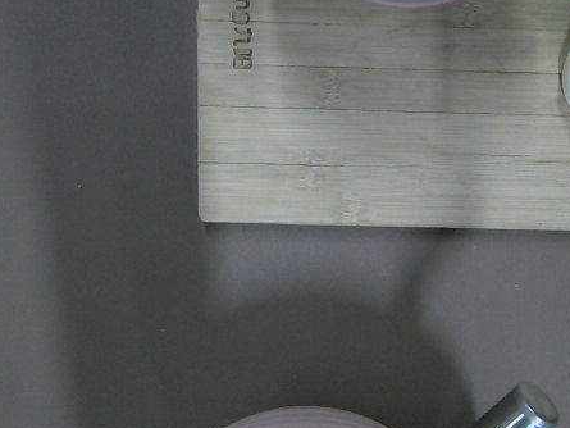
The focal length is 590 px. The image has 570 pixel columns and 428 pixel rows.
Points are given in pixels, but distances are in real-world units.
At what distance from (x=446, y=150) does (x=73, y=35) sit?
212 millimetres

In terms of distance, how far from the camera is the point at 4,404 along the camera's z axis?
37.6cm

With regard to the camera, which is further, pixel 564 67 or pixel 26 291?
pixel 26 291

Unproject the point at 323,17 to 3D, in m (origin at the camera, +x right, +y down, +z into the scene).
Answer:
(0.020, -0.103, 0.303)

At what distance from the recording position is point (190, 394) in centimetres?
36.7

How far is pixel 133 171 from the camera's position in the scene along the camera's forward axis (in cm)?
33.9

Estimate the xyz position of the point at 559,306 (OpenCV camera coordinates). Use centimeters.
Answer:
(16.0, 5.4, 34.1)

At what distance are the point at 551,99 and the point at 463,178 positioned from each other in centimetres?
6.3

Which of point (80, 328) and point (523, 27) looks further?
point (80, 328)

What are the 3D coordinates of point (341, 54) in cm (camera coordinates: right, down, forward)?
(3.0, -8.4, 30.7)

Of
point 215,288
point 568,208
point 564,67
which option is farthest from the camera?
point 215,288

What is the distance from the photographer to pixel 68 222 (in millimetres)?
348

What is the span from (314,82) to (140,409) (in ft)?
0.727

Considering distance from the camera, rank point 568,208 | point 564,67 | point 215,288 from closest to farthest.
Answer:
point 564,67 < point 568,208 < point 215,288

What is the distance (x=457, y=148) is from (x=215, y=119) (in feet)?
0.431

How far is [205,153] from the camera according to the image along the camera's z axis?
0.323m

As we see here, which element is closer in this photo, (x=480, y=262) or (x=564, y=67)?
(x=564, y=67)

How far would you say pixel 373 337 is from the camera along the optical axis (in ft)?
1.156

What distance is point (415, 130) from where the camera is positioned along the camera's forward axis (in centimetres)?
31.3

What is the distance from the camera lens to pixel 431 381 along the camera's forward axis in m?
0.356

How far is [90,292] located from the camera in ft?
1.171

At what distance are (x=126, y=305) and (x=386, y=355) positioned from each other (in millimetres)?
156

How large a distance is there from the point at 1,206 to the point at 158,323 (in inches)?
4.37
